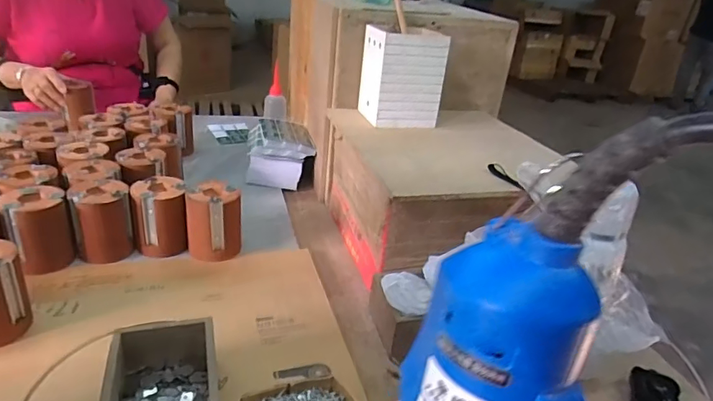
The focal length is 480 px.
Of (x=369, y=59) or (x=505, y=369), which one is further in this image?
(x=369, y=59)

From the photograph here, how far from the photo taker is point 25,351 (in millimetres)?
542

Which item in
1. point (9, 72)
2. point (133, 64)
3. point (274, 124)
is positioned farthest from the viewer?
point (133, 64)

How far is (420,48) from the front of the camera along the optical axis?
732 mm

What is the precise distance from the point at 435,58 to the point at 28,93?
912 mm

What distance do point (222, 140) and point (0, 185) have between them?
1.692 ft

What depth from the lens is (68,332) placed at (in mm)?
578

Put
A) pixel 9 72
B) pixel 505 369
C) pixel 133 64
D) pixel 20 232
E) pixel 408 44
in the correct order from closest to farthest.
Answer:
pixel 505 369
pixel 20 232
pixel 408 44
pixel 9 72
pixel 133 64

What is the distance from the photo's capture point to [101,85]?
1318 mm

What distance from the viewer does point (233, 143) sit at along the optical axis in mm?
1138

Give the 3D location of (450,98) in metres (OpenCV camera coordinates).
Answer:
(0.172, -0.187, 0.882)

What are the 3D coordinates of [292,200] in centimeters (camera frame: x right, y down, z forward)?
(-12.6, 0.1, 94.5)

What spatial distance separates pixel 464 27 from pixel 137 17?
38.01 inches

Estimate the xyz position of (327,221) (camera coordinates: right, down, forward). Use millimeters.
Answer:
(-53, 39, 881)

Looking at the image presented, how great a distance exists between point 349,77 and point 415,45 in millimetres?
144

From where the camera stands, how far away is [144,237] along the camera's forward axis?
711mm

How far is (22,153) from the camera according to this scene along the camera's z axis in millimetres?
765

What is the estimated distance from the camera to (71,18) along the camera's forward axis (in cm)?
121.1

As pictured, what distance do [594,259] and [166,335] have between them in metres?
0.45

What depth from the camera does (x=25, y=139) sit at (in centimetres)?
80.7

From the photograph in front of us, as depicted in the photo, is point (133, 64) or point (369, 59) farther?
point (133, 64)

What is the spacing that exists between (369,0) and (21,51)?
91.2 cm

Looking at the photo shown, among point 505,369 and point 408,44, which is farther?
point 408,44
